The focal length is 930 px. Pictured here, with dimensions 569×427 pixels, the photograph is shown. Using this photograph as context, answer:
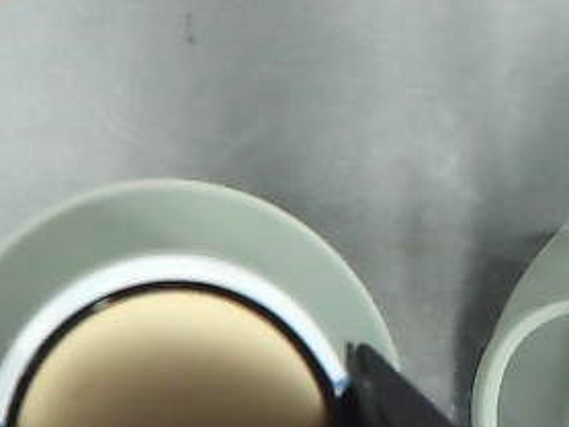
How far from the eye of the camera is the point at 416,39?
1.394ft

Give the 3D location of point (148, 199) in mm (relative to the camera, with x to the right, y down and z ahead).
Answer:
(-19, -2, 127)

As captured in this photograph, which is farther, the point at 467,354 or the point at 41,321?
the point at 467,354

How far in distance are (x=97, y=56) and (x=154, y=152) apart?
0.053 metres

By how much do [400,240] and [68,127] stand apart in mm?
162

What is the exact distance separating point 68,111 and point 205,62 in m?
0.066

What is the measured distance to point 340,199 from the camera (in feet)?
1.445

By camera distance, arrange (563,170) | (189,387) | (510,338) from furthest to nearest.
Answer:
1. (563,170)
2. (510,338)
3. (189,387)

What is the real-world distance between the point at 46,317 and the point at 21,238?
0.88 inches

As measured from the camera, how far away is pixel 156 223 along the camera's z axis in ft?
0.410

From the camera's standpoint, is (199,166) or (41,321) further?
(199,166)

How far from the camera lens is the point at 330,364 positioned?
4.43 inches

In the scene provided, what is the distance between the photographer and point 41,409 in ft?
0.342

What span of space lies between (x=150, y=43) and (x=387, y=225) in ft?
0.455

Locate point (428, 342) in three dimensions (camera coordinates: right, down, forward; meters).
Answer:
(0.064, 0.057, 0.430)

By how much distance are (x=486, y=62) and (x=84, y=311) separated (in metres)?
0.354

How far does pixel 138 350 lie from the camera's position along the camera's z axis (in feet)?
0.350

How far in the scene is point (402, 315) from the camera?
0.432 meters

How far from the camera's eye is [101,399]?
105 millimetres

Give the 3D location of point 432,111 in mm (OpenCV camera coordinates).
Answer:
(68, -48, 439)

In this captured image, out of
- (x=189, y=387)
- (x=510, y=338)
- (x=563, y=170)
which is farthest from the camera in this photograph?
(x=563, y=170)

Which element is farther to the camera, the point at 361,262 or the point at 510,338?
the point at 361,262

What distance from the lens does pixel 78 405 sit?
0.105 metres
